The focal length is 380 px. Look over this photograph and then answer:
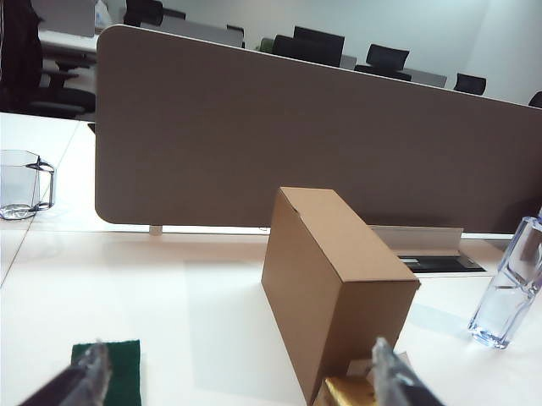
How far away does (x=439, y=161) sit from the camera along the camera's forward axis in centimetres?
82.4

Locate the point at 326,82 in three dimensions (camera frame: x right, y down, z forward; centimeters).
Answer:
(8.3, -21.1, 66.6)

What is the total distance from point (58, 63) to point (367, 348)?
344.2 centimetres

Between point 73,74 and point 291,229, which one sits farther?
point 73,74

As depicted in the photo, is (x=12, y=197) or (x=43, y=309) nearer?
(x=43, y=309)

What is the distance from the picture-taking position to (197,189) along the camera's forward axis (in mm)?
690

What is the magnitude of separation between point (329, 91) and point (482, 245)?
60.4 cm

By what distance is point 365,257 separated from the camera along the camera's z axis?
421 millimetres

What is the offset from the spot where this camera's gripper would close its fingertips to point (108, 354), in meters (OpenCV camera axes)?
(-0.175, 0.126, 0.325)

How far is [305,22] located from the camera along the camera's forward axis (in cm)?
376.3

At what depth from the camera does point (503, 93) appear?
4208 mm

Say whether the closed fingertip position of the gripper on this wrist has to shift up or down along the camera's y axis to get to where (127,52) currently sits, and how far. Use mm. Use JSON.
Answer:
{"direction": "up", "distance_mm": 258}

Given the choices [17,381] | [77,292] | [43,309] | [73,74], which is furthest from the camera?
[73,74]

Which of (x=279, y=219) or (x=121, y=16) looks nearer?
(x=279, y=219)

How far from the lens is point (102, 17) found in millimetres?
3451

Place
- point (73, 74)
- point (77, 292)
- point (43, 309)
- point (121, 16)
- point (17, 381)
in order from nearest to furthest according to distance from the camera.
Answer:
point (17, 381) → point (43, 309) → point (77, 292) → point (73, 74) → point (121, 16)

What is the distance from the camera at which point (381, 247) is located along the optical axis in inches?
17.75

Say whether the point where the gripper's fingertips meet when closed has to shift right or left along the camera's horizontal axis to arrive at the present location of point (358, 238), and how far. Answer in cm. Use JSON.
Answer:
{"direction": "right", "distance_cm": 10.6}

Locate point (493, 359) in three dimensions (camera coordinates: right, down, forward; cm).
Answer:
(32.2, 23.4, 57.8)

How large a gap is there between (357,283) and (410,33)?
425.8 centimetres

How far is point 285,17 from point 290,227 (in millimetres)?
3682

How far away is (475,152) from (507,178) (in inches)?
5.44

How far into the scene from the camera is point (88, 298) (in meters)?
0.533

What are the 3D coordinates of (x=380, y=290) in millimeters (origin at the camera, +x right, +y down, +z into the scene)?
(104, 88, 390)

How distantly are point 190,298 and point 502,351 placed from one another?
48.9 centimetres

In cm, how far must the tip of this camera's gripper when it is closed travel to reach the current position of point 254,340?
45.1

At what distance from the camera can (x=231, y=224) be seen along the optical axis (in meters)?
0.747
